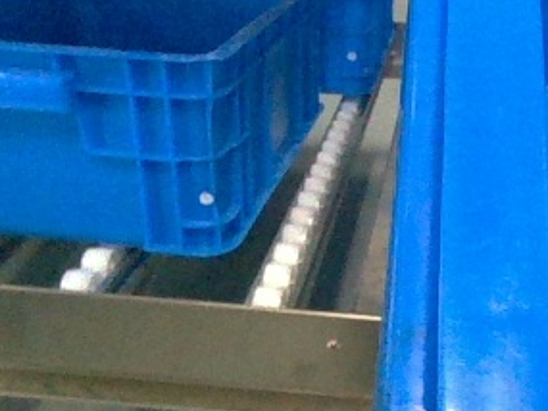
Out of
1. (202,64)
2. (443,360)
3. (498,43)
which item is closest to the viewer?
(443,360)

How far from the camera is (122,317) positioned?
582 mm

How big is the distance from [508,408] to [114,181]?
569 mm

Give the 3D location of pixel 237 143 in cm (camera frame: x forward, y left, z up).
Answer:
(63.5, 2.7, 4.9)

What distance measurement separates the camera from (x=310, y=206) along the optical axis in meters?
0.766

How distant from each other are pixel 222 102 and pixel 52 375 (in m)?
0.243

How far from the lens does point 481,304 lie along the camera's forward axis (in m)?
0.094

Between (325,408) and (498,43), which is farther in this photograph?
(325,408)

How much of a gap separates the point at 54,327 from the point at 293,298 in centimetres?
17.3

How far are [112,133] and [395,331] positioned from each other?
530 mm

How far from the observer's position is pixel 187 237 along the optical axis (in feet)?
2.107

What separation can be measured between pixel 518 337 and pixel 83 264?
1.956 feet

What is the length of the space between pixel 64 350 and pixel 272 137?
266 millimetres

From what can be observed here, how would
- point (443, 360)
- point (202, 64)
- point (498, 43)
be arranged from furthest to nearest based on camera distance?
point (202, 64), point (498, 43), point (443, 360)

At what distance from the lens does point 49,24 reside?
961 millimetres

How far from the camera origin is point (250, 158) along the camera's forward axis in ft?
2.206

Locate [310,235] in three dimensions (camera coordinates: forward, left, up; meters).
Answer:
(0.706, -0.033, -0.027)

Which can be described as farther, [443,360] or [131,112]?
[131,112]

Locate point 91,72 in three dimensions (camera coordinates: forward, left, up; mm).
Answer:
(587, 124, 92)

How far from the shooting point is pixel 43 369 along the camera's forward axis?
0.618 m

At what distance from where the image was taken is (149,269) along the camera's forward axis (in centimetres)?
69.0

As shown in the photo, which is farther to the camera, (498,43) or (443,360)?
(498,43)

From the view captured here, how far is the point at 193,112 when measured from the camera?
59.0 cm
